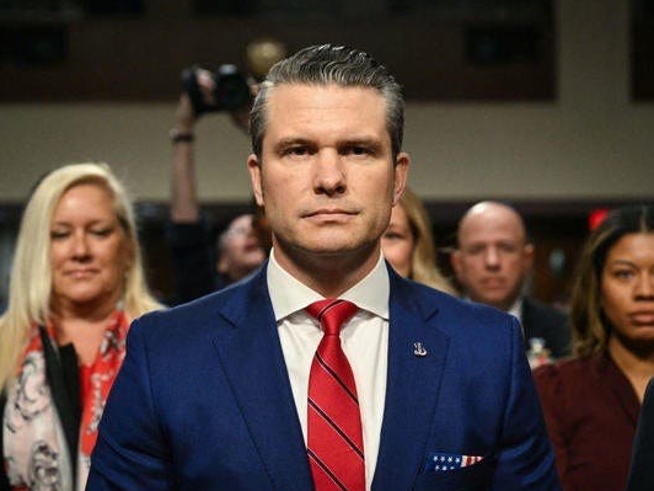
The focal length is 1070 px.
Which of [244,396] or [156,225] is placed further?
[156,225]

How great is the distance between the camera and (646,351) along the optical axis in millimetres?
2183

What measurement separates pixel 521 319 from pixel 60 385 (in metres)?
1.40

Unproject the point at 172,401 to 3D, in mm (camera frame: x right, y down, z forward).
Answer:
(-200, 203, 1388)

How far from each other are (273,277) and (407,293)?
19cm

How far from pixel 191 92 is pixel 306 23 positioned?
177 inches

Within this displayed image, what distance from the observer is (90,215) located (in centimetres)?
224

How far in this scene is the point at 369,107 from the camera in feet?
4.60

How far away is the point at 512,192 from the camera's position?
7.34m

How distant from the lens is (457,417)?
4.55ft

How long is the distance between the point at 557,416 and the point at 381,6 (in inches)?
223

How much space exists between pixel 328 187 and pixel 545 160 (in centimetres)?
617

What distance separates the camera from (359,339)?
1.46 meters

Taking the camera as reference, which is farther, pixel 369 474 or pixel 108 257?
pixel 108 257

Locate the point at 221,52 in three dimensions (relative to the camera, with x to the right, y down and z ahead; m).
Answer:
(-0.71, -1.31, 7.26)

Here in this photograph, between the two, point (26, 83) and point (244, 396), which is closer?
point (244, 396)

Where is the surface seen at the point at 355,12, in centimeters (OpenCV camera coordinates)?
(20, -161, 742)

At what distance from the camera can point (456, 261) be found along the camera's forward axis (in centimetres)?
316

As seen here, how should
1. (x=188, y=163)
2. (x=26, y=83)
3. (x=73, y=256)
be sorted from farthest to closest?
(x=26, y=83), (x=188, y=163), (x=73, y=256)

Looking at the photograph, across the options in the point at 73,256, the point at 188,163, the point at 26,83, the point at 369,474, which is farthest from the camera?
the point at 26,83

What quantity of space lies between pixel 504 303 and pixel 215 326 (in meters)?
1.68

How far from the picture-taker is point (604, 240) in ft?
7.31

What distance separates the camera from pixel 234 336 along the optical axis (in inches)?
56.6
